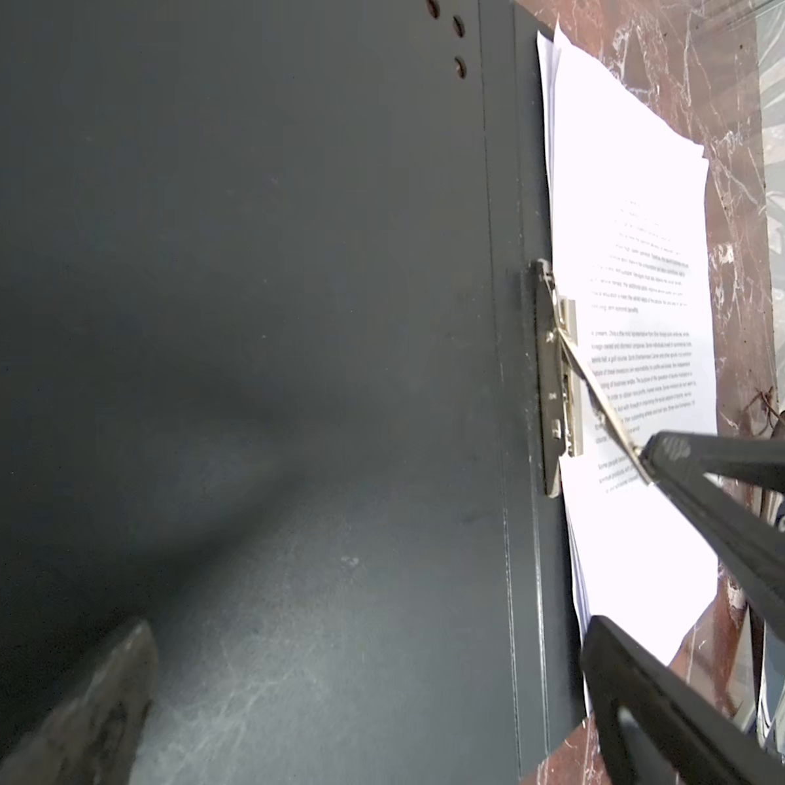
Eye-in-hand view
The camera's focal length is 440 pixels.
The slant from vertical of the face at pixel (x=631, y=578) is 90 degrees.
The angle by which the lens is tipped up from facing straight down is 42 degrees.
